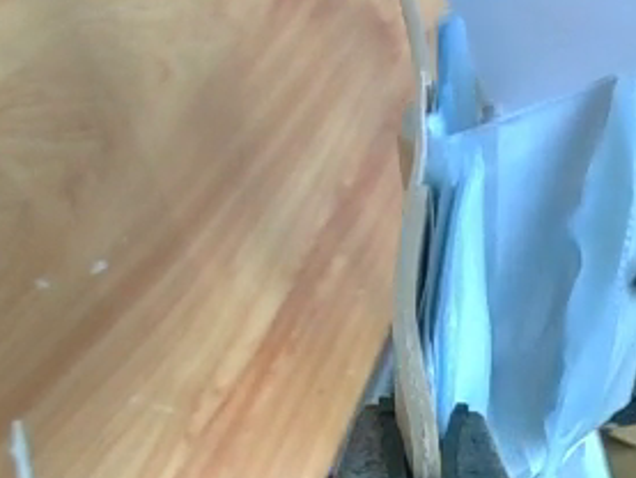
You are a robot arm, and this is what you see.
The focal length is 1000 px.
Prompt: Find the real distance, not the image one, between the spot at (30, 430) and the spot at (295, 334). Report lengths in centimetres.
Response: 16 centimeters

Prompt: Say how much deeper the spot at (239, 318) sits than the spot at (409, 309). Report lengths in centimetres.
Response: 23 centimeters

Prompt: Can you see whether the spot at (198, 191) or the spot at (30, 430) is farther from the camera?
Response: The spot at (198, 191)

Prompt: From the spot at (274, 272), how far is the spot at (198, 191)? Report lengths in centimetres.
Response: 5 centimeters

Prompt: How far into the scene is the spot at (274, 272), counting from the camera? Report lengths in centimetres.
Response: 40 centimeters

